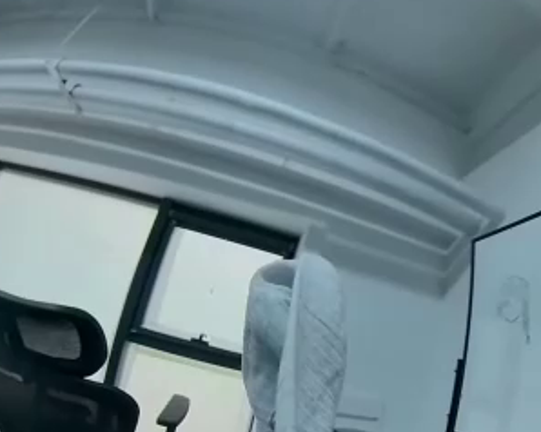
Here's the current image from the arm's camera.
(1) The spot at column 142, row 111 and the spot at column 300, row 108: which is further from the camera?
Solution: The spot at column 300, row 108
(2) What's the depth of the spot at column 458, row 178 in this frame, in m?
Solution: 1.85 m
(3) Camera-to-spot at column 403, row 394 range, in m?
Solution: 1.28 m
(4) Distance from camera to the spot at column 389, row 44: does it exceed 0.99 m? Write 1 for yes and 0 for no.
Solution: 1
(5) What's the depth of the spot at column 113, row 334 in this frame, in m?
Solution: 1.51 m
